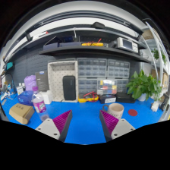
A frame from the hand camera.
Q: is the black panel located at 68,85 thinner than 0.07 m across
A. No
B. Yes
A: A
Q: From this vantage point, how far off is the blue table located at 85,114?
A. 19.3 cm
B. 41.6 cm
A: B
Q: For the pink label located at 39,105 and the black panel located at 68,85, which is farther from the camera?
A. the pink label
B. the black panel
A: B
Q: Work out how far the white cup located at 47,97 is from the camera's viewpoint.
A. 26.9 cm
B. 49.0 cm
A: B
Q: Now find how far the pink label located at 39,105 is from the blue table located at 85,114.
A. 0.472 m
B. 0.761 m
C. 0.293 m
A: C
